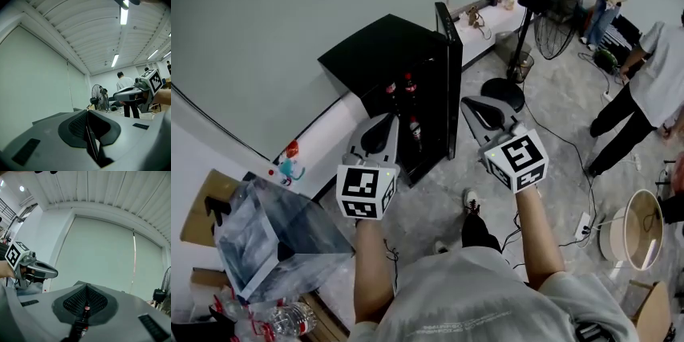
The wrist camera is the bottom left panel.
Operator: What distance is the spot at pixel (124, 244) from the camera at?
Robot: ~1.073 metres.
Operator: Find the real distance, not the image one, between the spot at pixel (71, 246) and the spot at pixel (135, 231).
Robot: ~1.790 metres.
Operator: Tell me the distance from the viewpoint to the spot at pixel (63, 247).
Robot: ~1.096 metres.
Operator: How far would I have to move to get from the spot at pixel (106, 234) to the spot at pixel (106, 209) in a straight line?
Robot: ~0.623 metres.
